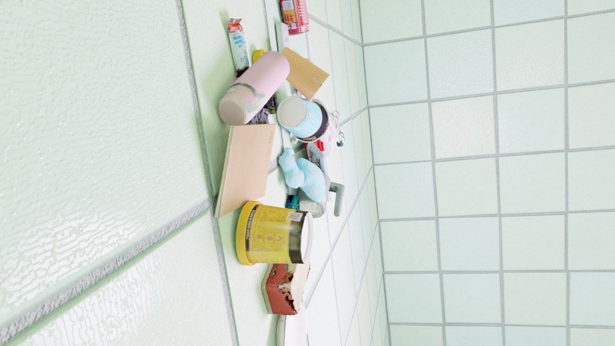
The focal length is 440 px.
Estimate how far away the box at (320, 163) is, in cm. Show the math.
Edges: (305, 143), (330, 199)
Physical span across the view ≈ 17.6 cm
Span in the image = √((330 − 305)² + (199 − 143)²) = 61 px
Distance from the camera = focal length × physical span / span in the image = 440 × 17.6 / 61 = 127.0 cm
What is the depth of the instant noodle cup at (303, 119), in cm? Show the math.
Edges: (277, 118), (328, 118)
Physical span across the view ≈ 12.5 cm
Span in the image = 328 − 277 = 51 px
Distance from the camera = focal length × physical span / span in the image = 440 × 12.5 / 51 = 107.8 cm
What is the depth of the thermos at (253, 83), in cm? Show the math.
Edges: (282, 54), (224, 122)
Physical span across the view ≈ 16.1 cm
Span in the image = √((282 − 224)² + (122 − 54)²) = 89 px
Distance from the camera = focal length × physical span / span in the image = 440 × 16.1 / 89 = 79.6 cm
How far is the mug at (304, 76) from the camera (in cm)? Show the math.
Edges: (279, 51), (324, 82)
Physical span across the view ≈ 12.6 cm
Span in the image = √((324 − 279)² + (82 − 51)²) = 55 px
Distance from the camera = focal length × physical span / span in the image = 440 × 12.6 / 55 = 100.8 cm
